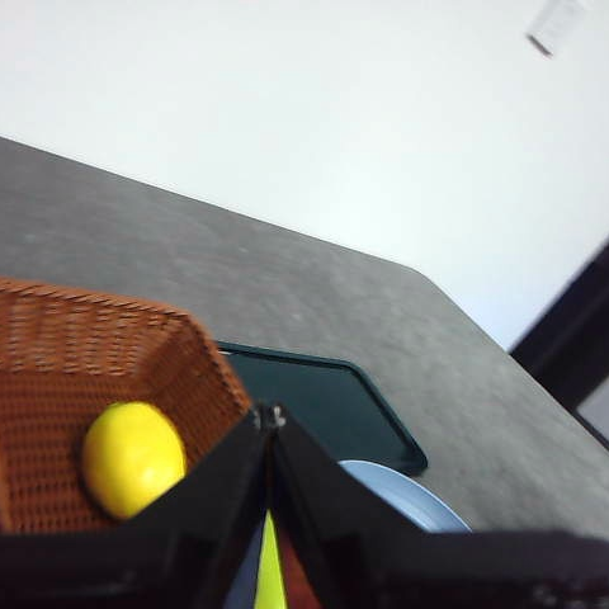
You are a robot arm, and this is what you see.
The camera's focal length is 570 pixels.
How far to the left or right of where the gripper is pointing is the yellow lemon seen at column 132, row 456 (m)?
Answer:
About 0.076 metres left.
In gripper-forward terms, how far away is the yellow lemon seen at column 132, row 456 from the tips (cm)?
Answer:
About 15.7 centimetres, forward only.
